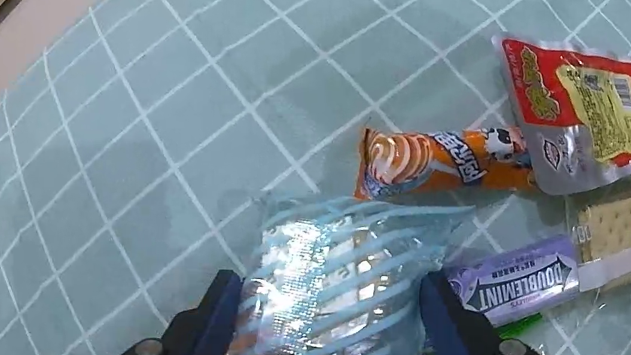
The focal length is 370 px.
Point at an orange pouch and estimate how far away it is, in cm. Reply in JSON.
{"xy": [397, 163], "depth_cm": 13.5}
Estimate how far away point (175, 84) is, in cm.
16.7
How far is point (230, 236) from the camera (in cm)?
14.7
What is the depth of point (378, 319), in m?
0.103
